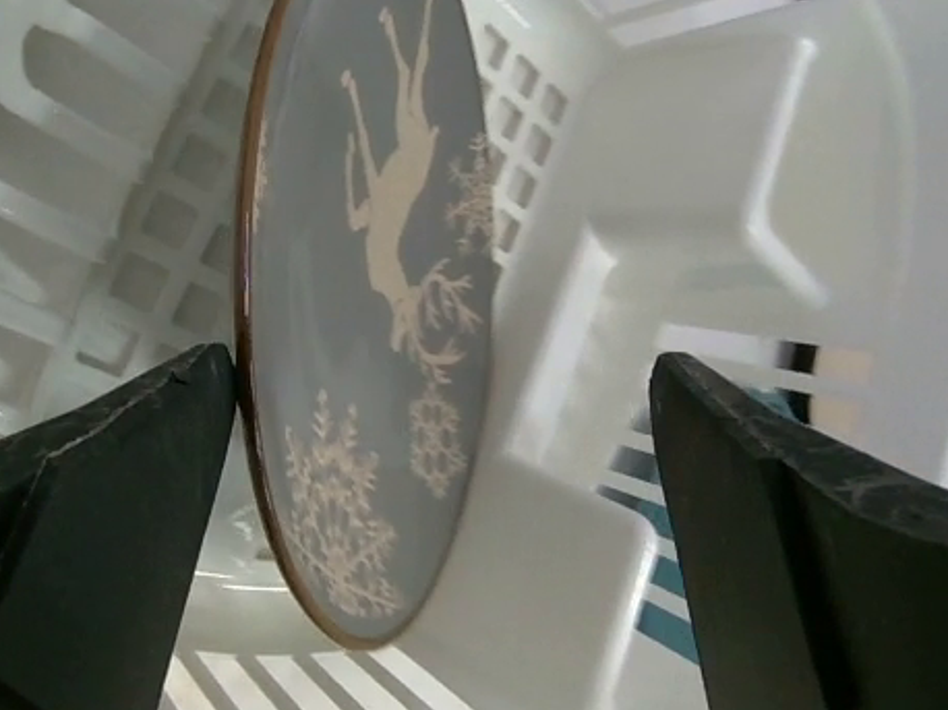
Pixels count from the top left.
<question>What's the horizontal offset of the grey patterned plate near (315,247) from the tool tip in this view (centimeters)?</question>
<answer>Left: 2.7 cm.</answer>
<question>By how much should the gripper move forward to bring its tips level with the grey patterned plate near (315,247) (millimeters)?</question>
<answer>33 mm.</answer>
